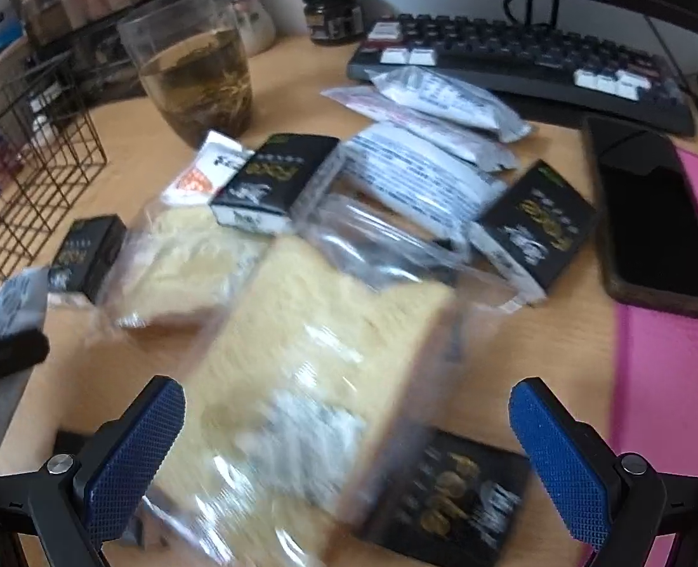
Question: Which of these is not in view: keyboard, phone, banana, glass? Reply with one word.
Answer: Banana

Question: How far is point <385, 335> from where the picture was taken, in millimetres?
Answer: Around 122 mm.

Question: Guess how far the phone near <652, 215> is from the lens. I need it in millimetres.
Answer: Roughly 168 mm from the viewpoint.

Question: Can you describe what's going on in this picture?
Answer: A gripper with blue pads is held over a cluttered wooden desk. Bread in clear plastic bags lies in the middle, surrounded by small black boxes and shiny packets. A keyboard, a phone and a glass of brownish liquid are further back.

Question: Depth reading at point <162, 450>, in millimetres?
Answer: Point <162, 450> sits about 89 mm away.

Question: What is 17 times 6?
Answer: It's 102.

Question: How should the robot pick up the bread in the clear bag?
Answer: Grip it gently so the soft bread isn't squashed.

